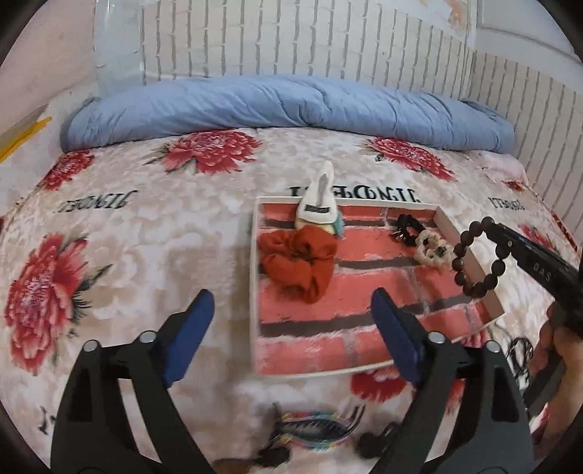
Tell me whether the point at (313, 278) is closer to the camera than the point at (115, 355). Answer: no
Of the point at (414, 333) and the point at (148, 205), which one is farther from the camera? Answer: the point at (148, 205)
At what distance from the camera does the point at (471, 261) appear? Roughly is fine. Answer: 0.27 m
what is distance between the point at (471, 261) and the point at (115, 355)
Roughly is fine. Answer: 0.41 m
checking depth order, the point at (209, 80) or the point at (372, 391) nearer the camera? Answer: the point at (372, 391)
